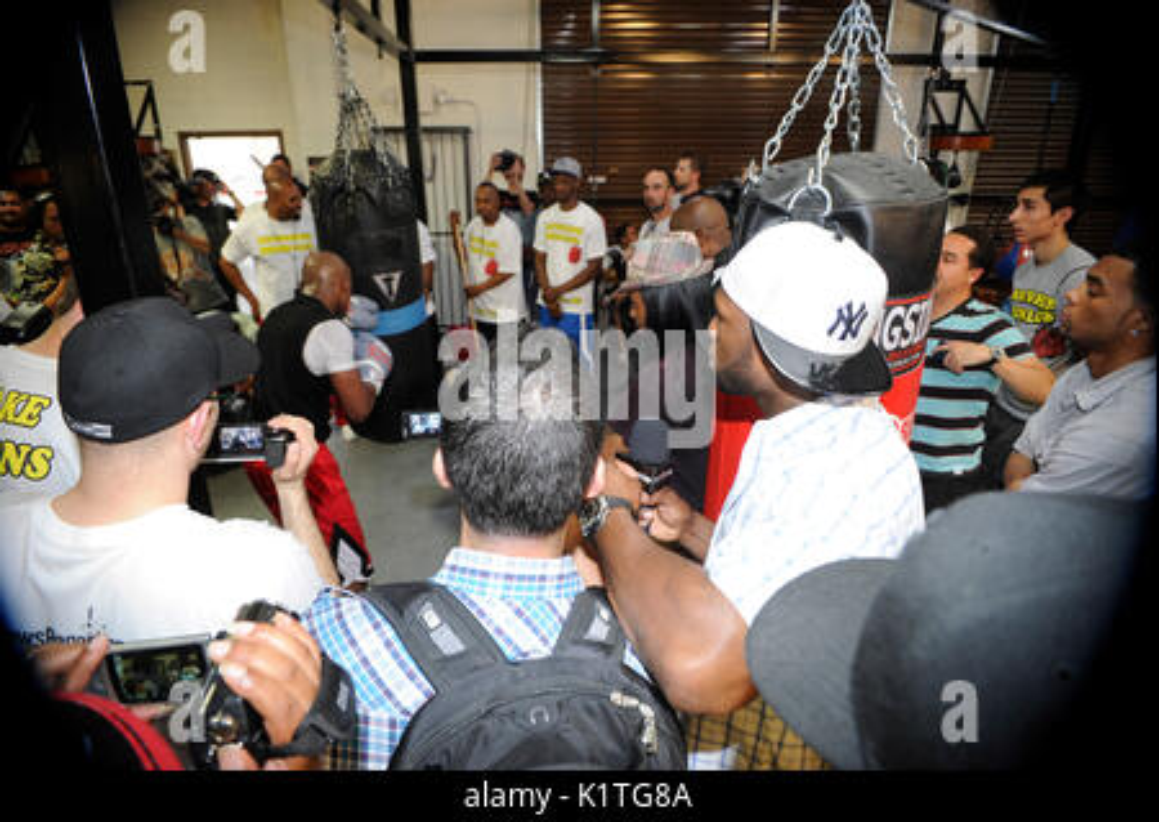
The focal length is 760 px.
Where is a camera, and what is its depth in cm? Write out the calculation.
Pixel: (227, 702)
Edge pixels: (220, 745), (251, 604)
Apparent size = √((251 - 220)² + (745 - 604)²) = 144 px
Real size ≈ 11.2 cm
Distance = focal length · real size / apparent size = 760 · 11.2 / 144 = 59.1 cm
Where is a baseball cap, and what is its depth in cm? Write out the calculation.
Pixel: (951, 637)
Edge pixels: (776, 709), (1142, 544)
Apparent size = √((1142 - 776)² + (709 - 544)²) = 401 px
Real size ≈ 26.1 cm
Distance = focal length · real size / apparent size = 760 · 26.1 / 401 = 49.5 cm
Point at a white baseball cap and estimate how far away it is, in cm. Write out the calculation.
Pixel: (812, 307)
Edge pixels: (761, 233), (876, 392)
Apparent size = √((876 - 761)² + (392 - 233)²) = 196 px
Real size ≈ 25.0 cm
Distance = focal length · real size / apparent size = 760 · 25.0 / 196 = 96.9 cm
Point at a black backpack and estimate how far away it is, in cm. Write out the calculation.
Pixel: (526, 694)
Edge pixels: (364, 593), (683, 735)
Apparent size = √((683 - 364)² + (735 - 593)²) = 349 px
Real size ≈ 30.4 cm
Distance = focal length · real size / apparent size = 760 · 30.4 / 349 = 66.2 cm
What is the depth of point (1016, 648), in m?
0.483
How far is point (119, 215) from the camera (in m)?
1.002
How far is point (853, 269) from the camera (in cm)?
96.6
